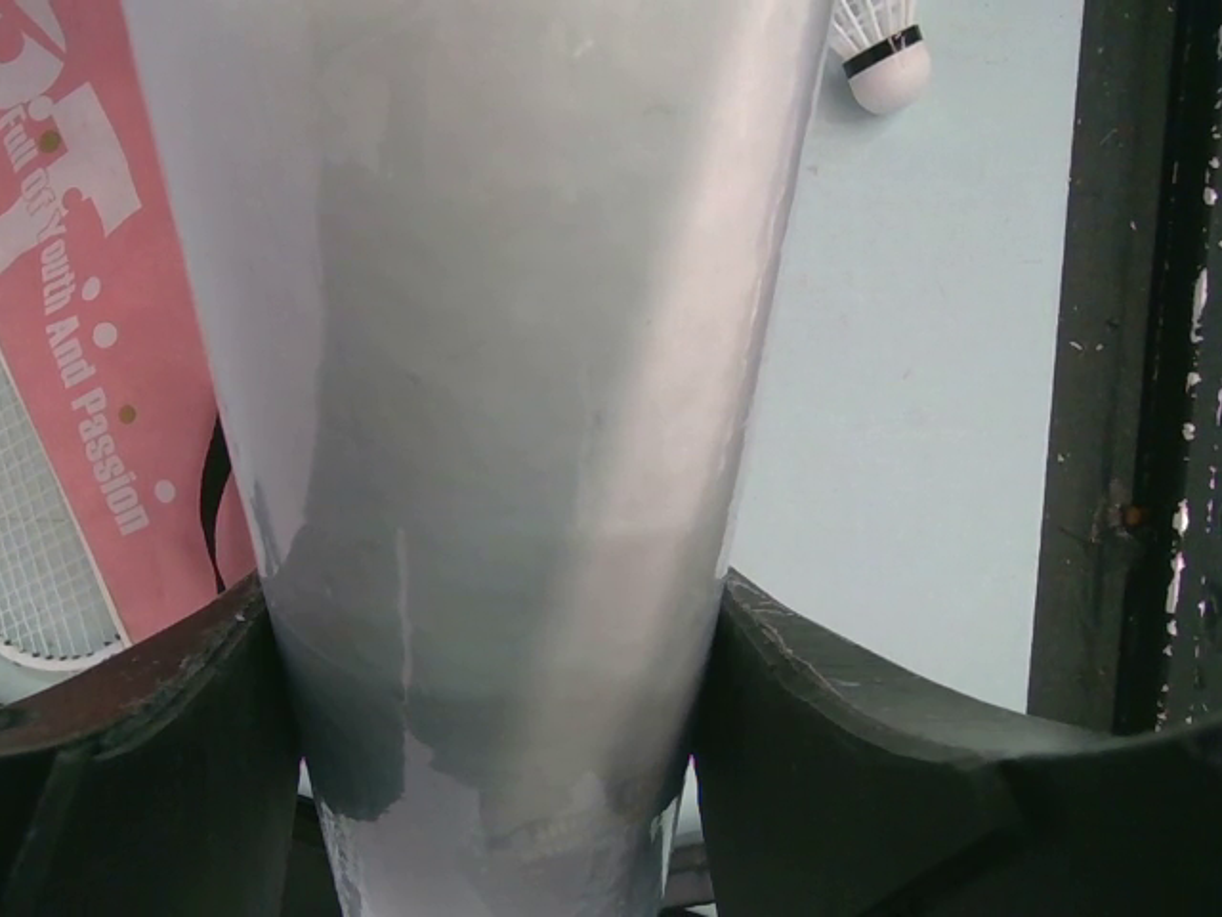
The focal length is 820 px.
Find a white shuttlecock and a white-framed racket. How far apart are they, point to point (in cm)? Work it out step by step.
White shuttlecock: pixel (877, 42), depth ~ 28.6 cm
White-framed racket: pixel (6, 549), depth ~ 43.0 cm
Difference in the image plane ~ 43.9 cm
Depth difference = 43.0 - 28.6 = 14.4 cm
Straight-line distance = sqrt(difference in the image plane**2 + depth difference**2) = sqrt(43.9**2 + 14.4**2) = 46.2 cm
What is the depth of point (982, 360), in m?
0.30
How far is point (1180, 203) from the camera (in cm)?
28.6
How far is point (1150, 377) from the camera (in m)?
0.29
